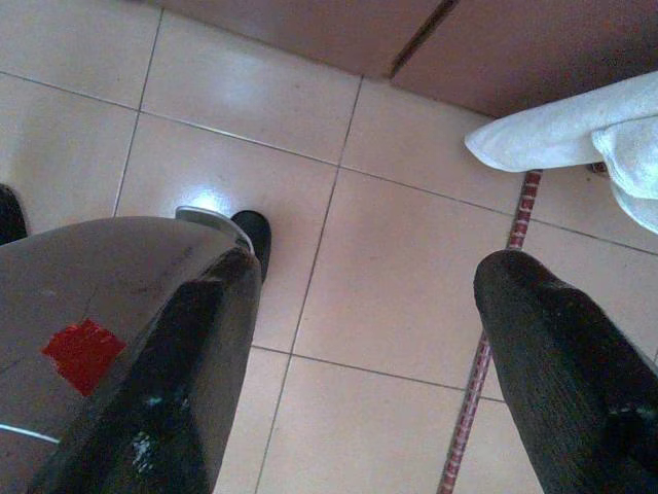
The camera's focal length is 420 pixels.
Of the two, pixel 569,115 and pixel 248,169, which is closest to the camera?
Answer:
Pixel 569,115 is closer.
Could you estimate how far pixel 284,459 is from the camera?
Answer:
It's about 68.6 centimeters away.
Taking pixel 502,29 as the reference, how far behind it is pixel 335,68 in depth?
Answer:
Roughly 21.9 centimeters farther from the camera.
